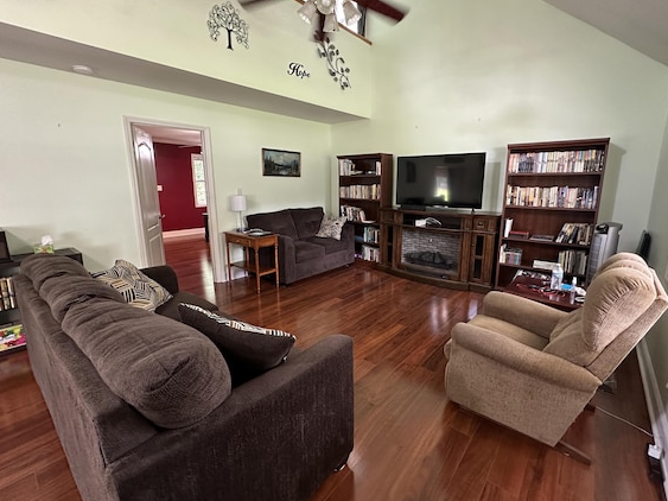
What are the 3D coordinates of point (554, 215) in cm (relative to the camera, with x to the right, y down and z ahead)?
(251, -40, 336)

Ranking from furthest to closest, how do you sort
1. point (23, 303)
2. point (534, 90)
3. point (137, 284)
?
point (534, 90)
point (137, 284)
point (23, 303)

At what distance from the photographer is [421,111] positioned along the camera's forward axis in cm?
432

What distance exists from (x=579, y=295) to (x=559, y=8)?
114 inches

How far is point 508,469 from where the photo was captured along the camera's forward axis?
1509 mm

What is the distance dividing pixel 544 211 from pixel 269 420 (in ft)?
12.0

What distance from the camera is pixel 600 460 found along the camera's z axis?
154 centimetres

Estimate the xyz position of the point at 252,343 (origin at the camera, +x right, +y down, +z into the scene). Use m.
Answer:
(-0.29, 0.34, 1.16)

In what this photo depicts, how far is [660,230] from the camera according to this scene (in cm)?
244

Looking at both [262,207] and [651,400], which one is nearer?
[651,400]

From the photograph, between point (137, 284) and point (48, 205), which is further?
point (48, 205)

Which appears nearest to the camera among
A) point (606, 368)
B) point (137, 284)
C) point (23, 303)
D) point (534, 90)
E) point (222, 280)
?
point (606, 368)

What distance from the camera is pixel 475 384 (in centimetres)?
171

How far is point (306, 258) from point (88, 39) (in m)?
2.91

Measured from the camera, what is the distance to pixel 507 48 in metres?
3.45

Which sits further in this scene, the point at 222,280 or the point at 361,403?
the point at 222,280

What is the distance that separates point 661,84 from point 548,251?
182 cm

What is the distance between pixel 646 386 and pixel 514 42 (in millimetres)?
3611

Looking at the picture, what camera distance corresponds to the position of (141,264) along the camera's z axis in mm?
3663

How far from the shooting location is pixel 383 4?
2373mm

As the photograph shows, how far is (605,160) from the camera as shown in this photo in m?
2.78

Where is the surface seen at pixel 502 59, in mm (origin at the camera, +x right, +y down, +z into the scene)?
(2023, -2284, 3500)

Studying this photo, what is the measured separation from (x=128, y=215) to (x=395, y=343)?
3159 mm
